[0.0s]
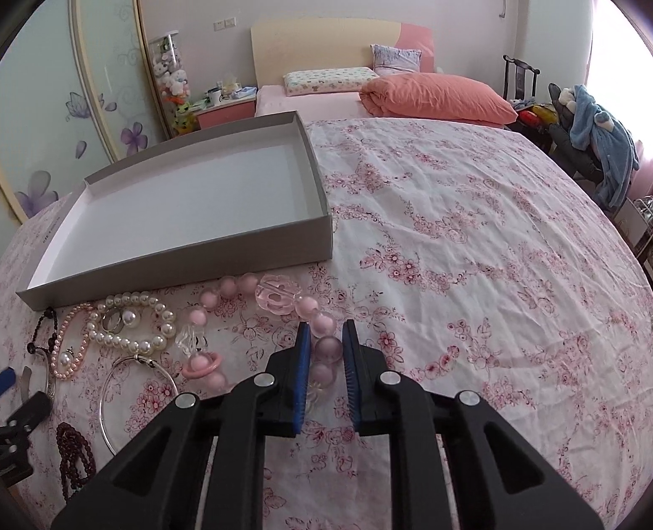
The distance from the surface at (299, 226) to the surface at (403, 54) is 218.7 cm.
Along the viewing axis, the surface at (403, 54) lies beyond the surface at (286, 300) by 132.0 cm.
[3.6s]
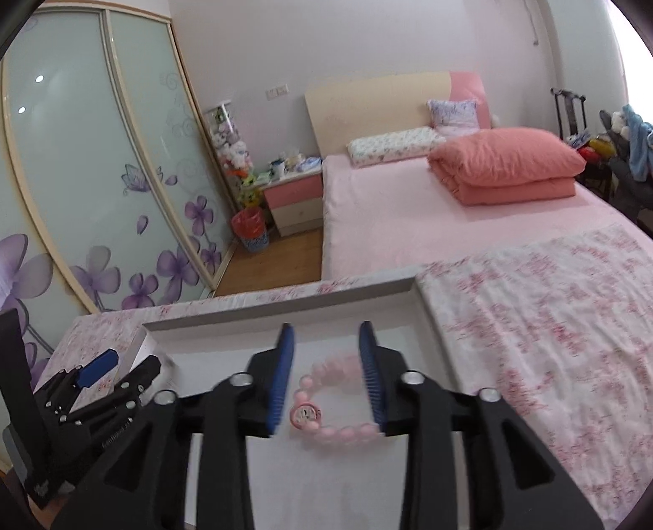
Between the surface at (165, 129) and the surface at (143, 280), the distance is 102.4 cm.
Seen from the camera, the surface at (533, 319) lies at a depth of 17.6 cm.
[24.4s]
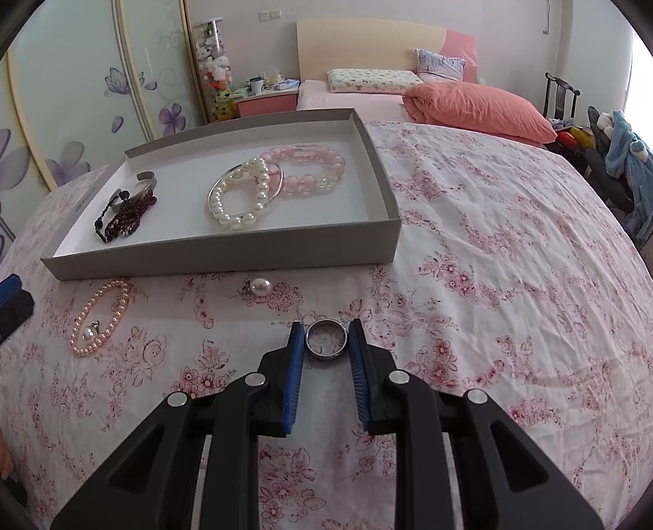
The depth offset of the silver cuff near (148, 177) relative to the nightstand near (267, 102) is -130.7 cm.
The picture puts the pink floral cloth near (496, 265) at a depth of 15.0 cm.
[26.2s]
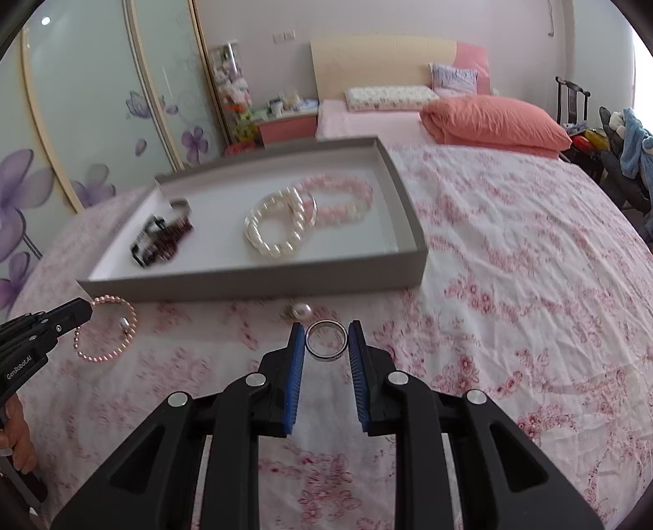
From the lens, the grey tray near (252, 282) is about 15.9 cm away.
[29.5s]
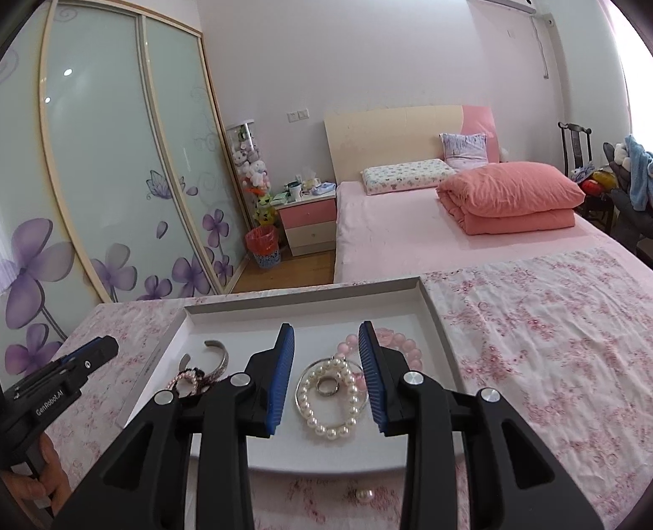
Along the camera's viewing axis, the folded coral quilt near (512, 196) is 84.6 cm out.
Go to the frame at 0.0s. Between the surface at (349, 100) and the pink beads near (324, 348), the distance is 152.0 cm.
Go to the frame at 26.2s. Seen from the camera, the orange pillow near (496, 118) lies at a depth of 78.4 cm.
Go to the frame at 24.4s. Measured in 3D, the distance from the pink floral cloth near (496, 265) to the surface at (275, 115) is 27.1 cm.
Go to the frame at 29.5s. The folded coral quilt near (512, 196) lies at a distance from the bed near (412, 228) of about 50.2 cm.
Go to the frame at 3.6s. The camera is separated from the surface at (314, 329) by 23.7 cm.
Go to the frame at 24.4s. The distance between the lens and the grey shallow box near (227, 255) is 14.0 cm.
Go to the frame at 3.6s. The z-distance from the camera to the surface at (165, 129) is 131.1 cm.
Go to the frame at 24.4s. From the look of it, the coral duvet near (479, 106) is 78.8 cm from the camera.
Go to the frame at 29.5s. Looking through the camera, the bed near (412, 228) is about 116.4 cm away.
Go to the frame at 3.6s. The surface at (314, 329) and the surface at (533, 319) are 20.8 cm apart.
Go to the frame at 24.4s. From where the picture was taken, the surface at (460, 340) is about 12.0 cm away.
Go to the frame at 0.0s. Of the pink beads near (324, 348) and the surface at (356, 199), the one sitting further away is the surface at (356, 199).
